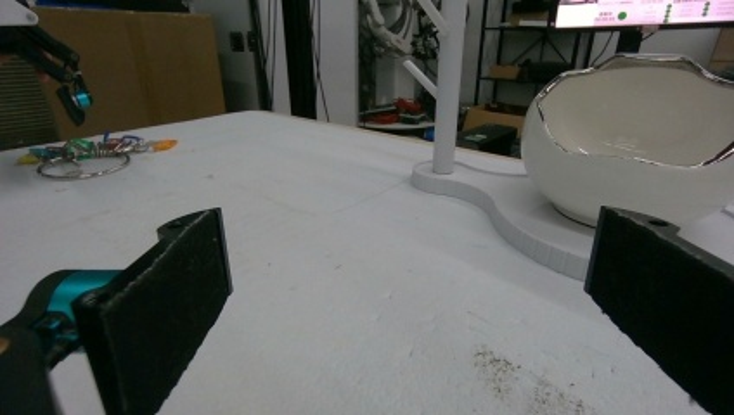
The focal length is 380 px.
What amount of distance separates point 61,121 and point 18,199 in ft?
5.38

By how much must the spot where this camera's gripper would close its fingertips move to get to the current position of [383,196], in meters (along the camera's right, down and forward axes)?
(0.006, -0.016, 0.223)

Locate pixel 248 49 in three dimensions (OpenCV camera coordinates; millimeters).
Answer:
(-635, -850, 2017)

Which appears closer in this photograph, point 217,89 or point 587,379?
point 587,379

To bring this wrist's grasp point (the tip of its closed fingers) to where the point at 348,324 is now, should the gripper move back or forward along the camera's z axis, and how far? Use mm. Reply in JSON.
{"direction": "forward", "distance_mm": 73}

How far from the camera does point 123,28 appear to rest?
1606 mm

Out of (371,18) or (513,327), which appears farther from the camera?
(371,18)

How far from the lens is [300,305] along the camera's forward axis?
7.88 inches

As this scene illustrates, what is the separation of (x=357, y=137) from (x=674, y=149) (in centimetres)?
35.4

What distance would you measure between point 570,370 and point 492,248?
0.10 meters

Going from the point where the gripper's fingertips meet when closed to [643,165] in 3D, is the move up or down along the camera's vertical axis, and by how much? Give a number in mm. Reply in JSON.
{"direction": "up", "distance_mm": 29}

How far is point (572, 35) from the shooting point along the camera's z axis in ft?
8.10

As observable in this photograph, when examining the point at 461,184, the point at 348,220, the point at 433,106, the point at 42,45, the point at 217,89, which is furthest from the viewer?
the point at 433,106

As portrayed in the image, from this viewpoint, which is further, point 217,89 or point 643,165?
point 217,89

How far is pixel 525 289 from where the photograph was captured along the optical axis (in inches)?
8.14

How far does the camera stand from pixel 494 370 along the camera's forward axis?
15.8cm

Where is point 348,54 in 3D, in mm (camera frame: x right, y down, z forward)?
(-113, -980, 2411)

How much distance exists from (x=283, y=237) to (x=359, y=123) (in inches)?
104.75

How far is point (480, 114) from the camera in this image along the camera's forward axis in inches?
104.37

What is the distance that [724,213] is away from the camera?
28.3 cm

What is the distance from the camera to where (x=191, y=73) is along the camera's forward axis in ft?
6.12

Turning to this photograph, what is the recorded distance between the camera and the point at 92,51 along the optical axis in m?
1.56

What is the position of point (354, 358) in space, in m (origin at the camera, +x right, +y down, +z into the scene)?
(-0.005, 0.067, 0.166)

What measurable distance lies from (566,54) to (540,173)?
2.77 metres

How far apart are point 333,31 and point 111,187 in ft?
7.10

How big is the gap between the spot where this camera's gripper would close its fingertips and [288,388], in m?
0.09

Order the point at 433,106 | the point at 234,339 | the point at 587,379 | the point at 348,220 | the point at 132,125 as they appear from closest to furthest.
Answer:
the point at 587,379, the point at 234,339, the point at 348,220, the point at 132,125, the point at 433,106
